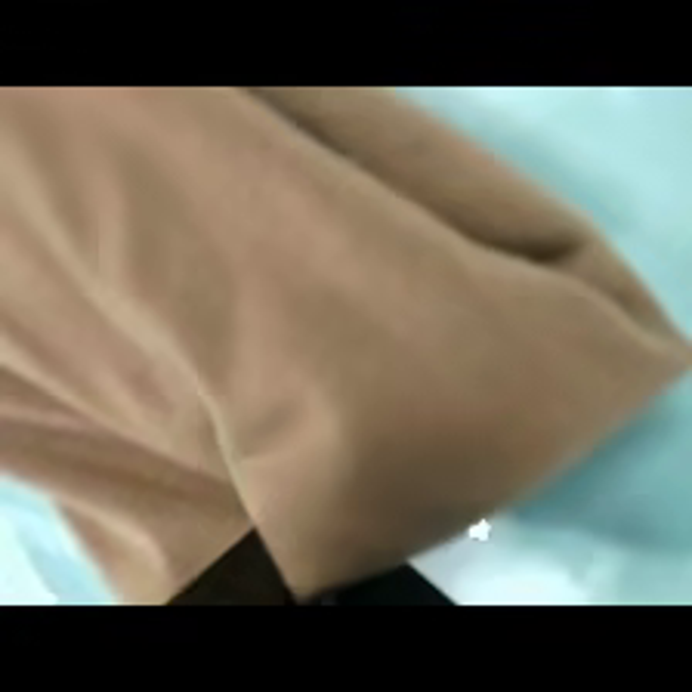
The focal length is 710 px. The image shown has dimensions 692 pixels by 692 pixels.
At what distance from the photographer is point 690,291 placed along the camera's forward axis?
0.114 metres
